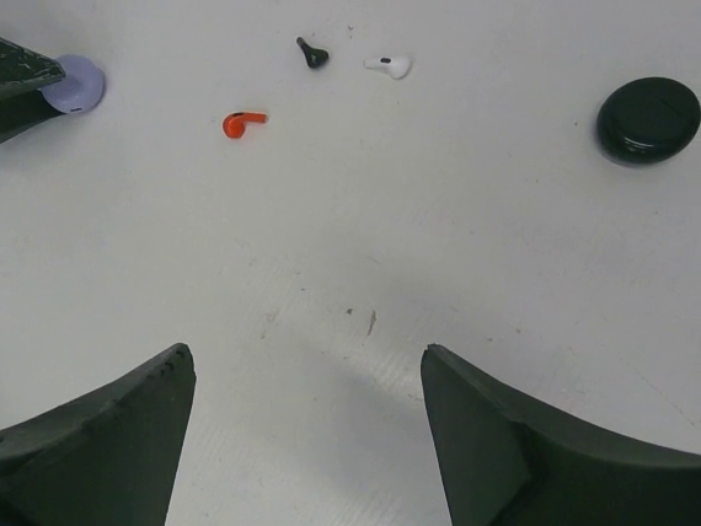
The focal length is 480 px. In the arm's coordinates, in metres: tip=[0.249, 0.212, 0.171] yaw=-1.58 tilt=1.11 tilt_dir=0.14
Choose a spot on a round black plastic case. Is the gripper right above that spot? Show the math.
Round black plastic case: at (648, 119)
Going straight down, the gripper lands at: (383, 377)
Error right in the image ≈ 0.153 m
Error up in the image ≈ 0.137 m
Image right, in the arm's axes = (cos(yaw), sin(yaw)) = (cos(-1.58), sin(-1.58)) = (-0.009, -1.000)
Image up, in the arm's axes = (-sin(yaw), cos(yaw)) = (1.000, -0.009)
Move = error right · image right + error up · image up = 0.153 · (-0.009, -1.000) + 0.137 · (1.000, -0.009) = (0.136, -0.154) m
Target = tip + move = (0.249, 0.212) + (0.136, -0.154) = (0.385, 0.058) m
Length of the move = √(0.136² + (-0.154)²) = 0.205 m
Lined up (within 0.02 m)? 0.205 ≥ 0.02, so no
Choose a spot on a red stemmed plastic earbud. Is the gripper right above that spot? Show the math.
Red stemmed plastic earbud: at (242, 122)
Going straight down, the gripper lands at: (383, 377)
Error right in the image ≈ -0.098 m
Error up in the image ≈ 0.186 m
Image right, in the arm's axes = (cos(yaw), sin(yaw)) = (cos(-1.58), sin(-1.58)) = (-0.009, -1.000)
Image up, in the arm's axes = (-sin(yaw), cos(yaw)) = (1.000, -0.009)
Move = error right · image right + error up · image up = -0.098 · (-0.009, -1.000) + 0.186 · (1.000, -0.009) = (0.187, 0.096) m
Target = tip + move = (0.249, 0.212) + (0.187, 0.096) = (0.436, 0.308) m
Length of the move = √(0.187² + 0.096²) = 0.210 m
Lined up (within 0.02 m)? 0.210 ≥ 0.02, so no
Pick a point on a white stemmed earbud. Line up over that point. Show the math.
White stemmed earbud: at (388, 64)
Going straight down, the gripper lands at: (383, 377)
Error right in the image ≈ 0.010 m
Error up in the image ≈ 0.208 m
Image right, in the arm's axes = (cos(yaw), sin(yaw)) = (cos(-1.58), sin(-1.58)) = (-0.009, -1.000)
Image up, in the arm's axes = (-sin(yaw), cos(yaw)) = (1.000, -0.009)
Move = error right · image right + error up · image up = 0.010 · (-0.009, -1.000) + 0.208 · (1.000, -0.009) = (0.208, -0.012) m
Target = tip + move = (0.249, 0.212) + (0.208, -0.012) = (0.457, 0.200) m
Length of the move = √(0.208² + (-0.012)²) = 0.208 m
Lined up before moving (within 0.02 m)? 0.208 ≥ 0.02, so no
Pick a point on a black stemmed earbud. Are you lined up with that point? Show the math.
Black stemmed earbud: at (311, 54)
Going straight down, the gripper lands at: (383, 377)
Error right in the image ≈ -0.043 m
Error up in the image ≈ 0.228 m
Image right, in the arm's axes = (cos(yaw), sin(yaw)) = (cos(-1.58), sin(-1.58)) = (-0.009, -1.000)
Image up, in the arm's axes = (-sin(yaw), cos(yaw)) = (1.000, -0.009)
Move = error right · image right + error up · image up = -0.043 · (-0.009, -1.000) + 0.228 · (1.000, -0.009) = (0.228, 0.041) m
Target = tip + move = (0.249, 0.212) + (0.228, 0.041) = (0.477, 0.253) m
Length of the move = √(0.228² + 0.041²) = 0.232 m
Lined up (within 0.02 m)? 0.232 ≥ 0.02, so no
